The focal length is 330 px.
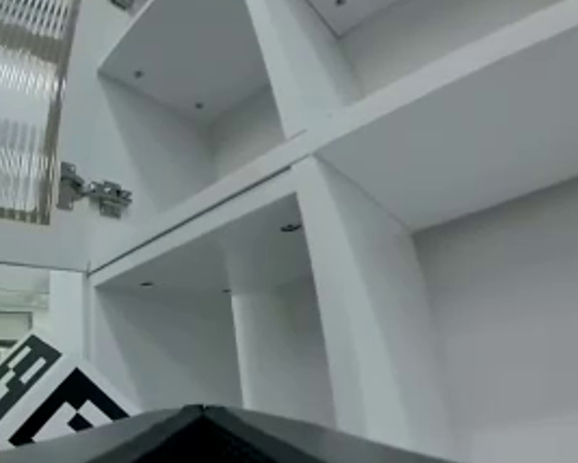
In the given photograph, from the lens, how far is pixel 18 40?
0.31 meters

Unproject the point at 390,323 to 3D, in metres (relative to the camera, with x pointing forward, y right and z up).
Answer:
(0.202, 0.064, -0.056)

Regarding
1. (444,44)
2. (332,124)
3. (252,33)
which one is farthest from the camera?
(252,33)

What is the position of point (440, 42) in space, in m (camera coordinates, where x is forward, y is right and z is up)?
(0.386, 0.198, 0.234)

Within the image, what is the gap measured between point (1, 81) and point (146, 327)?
1.156ft

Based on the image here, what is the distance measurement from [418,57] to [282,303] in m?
0.36

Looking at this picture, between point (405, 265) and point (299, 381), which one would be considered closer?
point (405, 265)

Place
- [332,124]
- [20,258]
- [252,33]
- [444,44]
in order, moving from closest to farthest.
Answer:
[332,124] < [20,258] < [444,44] < [252,33]

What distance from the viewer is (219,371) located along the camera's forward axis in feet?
1.35

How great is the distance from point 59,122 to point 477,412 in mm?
575

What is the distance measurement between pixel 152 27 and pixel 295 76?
0.30m

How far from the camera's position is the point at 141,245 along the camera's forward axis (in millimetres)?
257

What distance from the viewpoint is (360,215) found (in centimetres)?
21.3

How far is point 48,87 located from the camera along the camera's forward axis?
33.2 cm

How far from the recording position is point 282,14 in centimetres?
25.3

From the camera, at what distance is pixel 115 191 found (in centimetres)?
36.3

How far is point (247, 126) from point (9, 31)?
1.275ft

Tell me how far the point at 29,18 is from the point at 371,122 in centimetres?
50.2

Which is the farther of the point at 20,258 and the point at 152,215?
the point at 152,215

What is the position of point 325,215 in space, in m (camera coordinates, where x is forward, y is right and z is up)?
(0.172, 0.019, 0.008)

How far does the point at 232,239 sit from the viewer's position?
0.24m

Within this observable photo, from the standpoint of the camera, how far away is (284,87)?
199mm

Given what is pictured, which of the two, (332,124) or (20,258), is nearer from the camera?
(332,124)
